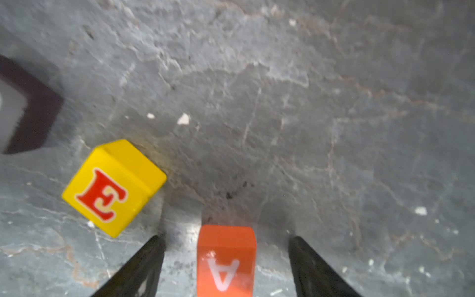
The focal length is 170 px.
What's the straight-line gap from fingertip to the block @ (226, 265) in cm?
1.9 centimetres
